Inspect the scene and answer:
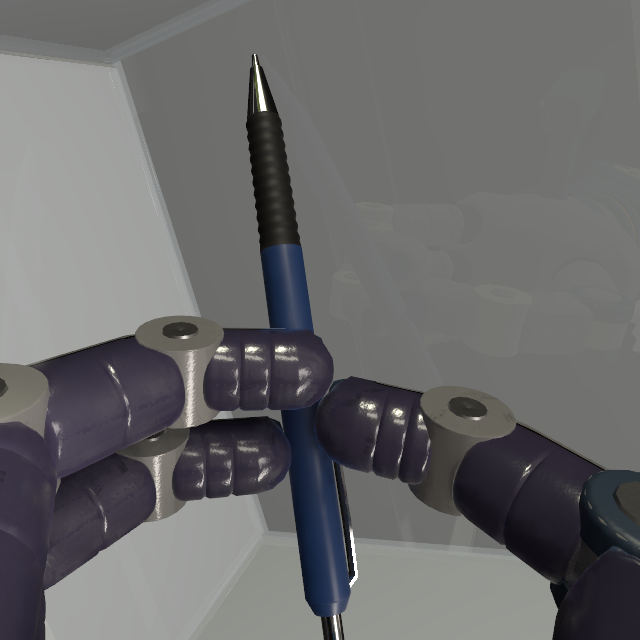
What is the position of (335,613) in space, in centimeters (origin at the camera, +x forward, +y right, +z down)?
(11.0, 0.3, 6.2)

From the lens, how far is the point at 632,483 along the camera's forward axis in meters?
0.08

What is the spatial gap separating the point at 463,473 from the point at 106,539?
64mm

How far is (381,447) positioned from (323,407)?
1.4 cm

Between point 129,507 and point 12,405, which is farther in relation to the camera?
point 129,507

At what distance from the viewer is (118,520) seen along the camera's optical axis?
94mm

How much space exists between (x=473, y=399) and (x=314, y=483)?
0.125 feet

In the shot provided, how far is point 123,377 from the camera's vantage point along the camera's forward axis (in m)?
0.08

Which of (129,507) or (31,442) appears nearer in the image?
(31,442)

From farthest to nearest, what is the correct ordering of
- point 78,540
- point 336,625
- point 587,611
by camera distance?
point 336,625 → point 78,540 → point 587,611

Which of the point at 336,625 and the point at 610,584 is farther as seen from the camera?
the point at 336,625

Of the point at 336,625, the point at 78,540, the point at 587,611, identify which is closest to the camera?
the point at 587,611

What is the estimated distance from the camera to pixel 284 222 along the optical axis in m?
0.12

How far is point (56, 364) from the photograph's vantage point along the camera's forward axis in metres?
0.08

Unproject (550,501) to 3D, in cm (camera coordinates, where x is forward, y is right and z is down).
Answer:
(8.3, 3.6, 2.9)

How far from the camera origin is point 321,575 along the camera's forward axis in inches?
4.33

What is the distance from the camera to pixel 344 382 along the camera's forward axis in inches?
4.27

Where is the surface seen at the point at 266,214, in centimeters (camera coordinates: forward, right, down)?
(12.3, -1.3, -2.5)

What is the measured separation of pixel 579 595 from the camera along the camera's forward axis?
2.67 inches

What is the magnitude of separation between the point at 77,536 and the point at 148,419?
0.02 meters

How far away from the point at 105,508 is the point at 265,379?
35mm

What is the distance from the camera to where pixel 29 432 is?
69 millimetres
